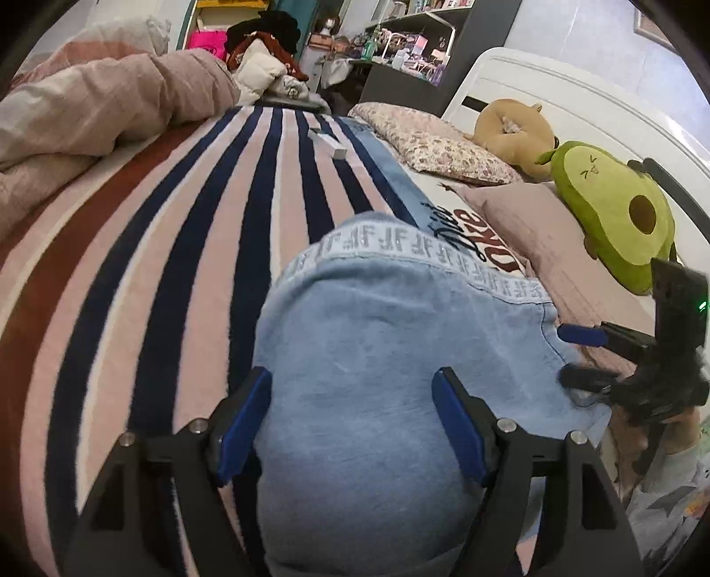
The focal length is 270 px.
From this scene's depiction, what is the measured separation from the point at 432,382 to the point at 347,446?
0.05m

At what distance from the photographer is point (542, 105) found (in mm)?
578

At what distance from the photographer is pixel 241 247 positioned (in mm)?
244

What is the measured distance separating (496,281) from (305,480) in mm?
175

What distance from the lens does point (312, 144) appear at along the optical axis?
535mm

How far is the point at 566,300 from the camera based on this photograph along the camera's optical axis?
0.31 metres

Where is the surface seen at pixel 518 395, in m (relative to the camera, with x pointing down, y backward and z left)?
(0.058, -0.133, -0.099)

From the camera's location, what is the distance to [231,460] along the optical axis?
6.4 centimetres

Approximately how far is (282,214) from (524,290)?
0.26m

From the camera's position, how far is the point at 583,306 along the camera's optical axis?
28.6 centimetres

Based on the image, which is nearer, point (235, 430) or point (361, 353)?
point (235, 430)

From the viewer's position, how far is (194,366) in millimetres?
152

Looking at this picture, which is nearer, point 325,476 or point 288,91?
point 325,476

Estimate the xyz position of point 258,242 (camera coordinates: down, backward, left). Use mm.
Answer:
(-56, -257, 93)

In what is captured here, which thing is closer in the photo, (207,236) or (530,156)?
(207,236)

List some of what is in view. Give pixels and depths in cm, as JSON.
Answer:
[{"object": "striped blanket", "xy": [133, 274], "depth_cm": 17.9}]

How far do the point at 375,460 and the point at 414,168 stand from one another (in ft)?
2.00

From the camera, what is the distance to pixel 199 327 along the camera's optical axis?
17.2 cm
